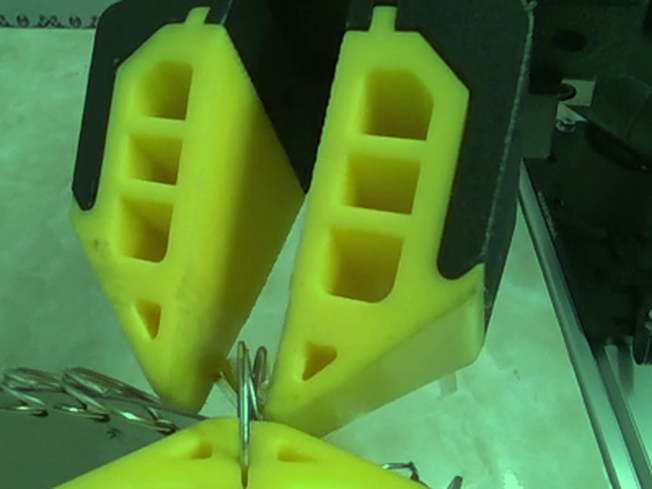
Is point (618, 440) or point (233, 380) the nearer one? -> point (233, 380)
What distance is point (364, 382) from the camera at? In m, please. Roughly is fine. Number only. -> 0.09
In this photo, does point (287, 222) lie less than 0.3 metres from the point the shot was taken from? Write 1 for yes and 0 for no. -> 1
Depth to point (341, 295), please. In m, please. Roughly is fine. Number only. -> 0.10
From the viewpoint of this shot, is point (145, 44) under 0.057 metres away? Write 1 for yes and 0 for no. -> 0
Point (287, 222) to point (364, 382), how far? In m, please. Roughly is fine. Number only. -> 0.05
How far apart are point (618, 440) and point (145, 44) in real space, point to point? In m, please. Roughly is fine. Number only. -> 0.33
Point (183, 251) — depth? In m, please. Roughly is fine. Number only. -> 0.10
